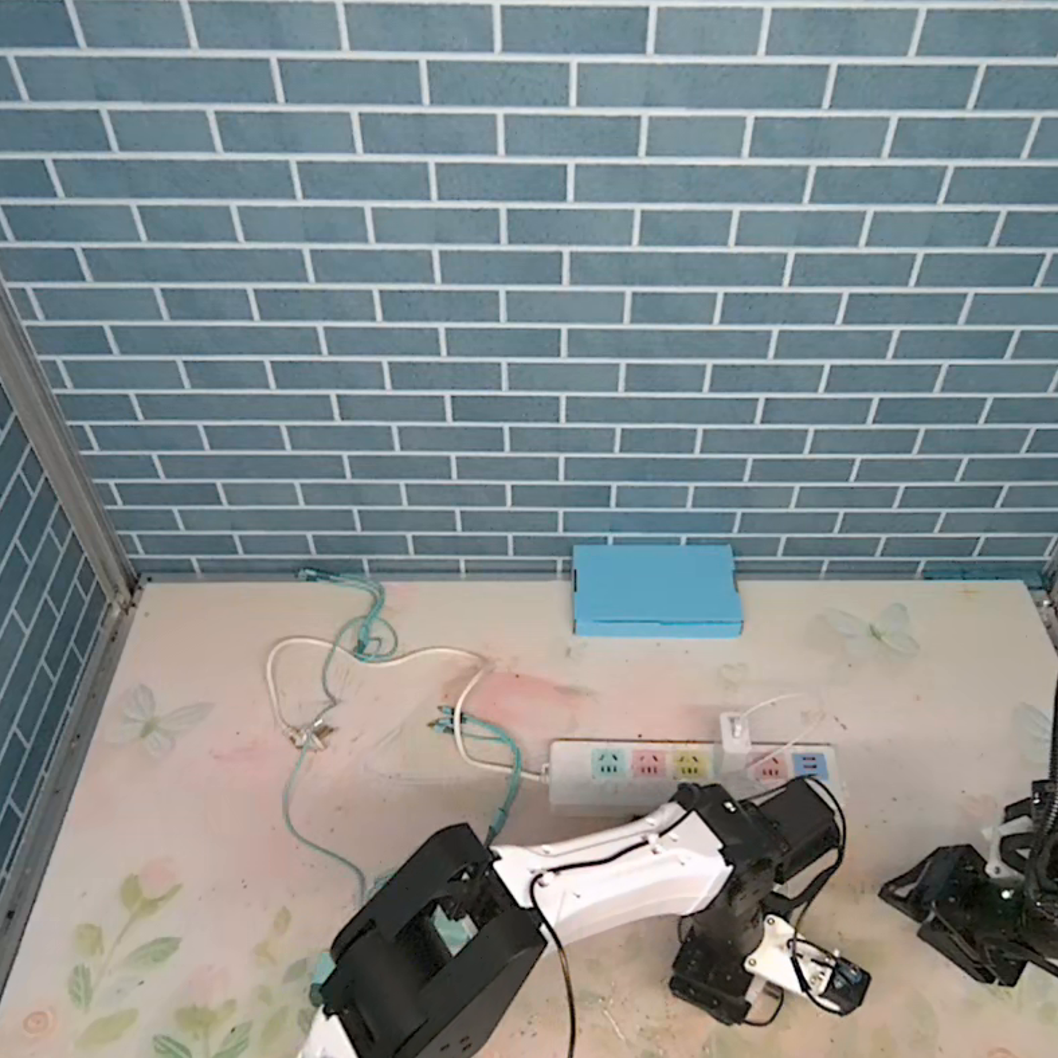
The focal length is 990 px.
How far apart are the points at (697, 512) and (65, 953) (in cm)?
82.5
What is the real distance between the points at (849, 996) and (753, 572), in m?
0.60
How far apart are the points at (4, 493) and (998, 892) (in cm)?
102.1
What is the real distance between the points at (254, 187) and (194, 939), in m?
0.70
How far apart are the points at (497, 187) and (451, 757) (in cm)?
56.6
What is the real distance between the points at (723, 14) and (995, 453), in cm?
57.6
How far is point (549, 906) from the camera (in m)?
0.56
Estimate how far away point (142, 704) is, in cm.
112.0
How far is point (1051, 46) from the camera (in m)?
0.82
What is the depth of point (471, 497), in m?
1.18
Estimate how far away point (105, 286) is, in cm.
97.6
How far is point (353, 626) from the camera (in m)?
1.19
